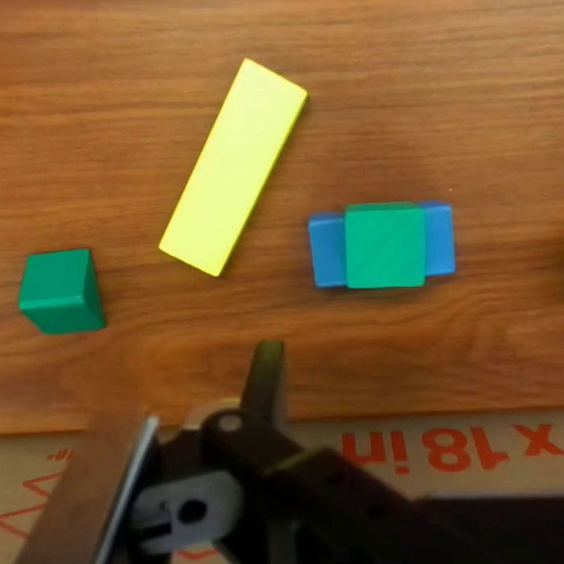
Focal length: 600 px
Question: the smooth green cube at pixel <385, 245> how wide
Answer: About 2.9 centimetres across.

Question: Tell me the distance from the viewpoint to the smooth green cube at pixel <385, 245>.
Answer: 22.4 centimetres, roughly.

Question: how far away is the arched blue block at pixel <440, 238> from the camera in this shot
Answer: The arched blue block at pixel <440, 238> sits about 24.9 centimetres away.

